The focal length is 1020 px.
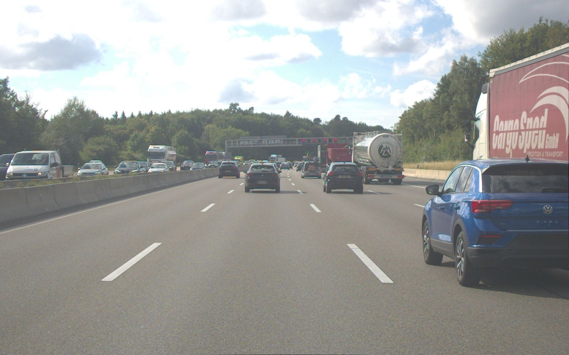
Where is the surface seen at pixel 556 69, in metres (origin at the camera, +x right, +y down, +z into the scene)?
(6.14, -2.33, 22.74)

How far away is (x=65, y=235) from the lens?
2006cm

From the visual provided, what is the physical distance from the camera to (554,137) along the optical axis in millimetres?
22785

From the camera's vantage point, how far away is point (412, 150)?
66.7 m

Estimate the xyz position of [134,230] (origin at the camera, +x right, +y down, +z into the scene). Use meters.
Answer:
(-3.15, 1.20, 21.54)

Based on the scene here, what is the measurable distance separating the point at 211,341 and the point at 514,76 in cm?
1992

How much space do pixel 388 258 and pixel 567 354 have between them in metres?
7.73

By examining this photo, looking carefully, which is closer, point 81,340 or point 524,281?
point 81,340

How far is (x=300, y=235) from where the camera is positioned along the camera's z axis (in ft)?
67.4

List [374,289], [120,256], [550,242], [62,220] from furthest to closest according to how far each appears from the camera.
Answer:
[62,220], [120,256], [374,289], [550,242]

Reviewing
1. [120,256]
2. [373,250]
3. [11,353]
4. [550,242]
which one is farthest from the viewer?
[373,250]

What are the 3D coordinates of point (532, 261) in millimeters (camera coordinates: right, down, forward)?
(2547, 888, 10331)

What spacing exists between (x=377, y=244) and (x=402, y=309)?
8.04 m

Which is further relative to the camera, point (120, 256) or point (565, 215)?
point (120, 256)

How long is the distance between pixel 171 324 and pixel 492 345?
2.95 metres

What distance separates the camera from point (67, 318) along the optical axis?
973 cm

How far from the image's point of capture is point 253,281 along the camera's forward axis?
42.0 ft

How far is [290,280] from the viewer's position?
12835 millimetres

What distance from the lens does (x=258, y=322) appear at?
31.2ft

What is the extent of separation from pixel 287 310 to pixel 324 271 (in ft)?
12.0

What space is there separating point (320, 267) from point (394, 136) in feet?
173

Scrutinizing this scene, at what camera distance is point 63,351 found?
807 centimetres
